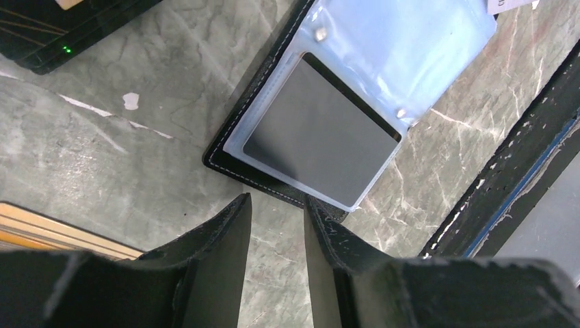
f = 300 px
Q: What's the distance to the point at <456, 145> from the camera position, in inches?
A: I'd estimate 8.6 in.
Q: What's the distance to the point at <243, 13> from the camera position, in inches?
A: I'd estimate 4.8 in.
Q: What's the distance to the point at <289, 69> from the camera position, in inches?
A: I'd estimate 5.1 in.
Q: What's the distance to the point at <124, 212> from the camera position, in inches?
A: I'd estimate 5.4 in.
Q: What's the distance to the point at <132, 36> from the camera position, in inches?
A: I'd estimate 4.3 in.
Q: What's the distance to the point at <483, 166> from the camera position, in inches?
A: I'd estimate 9.7 in.
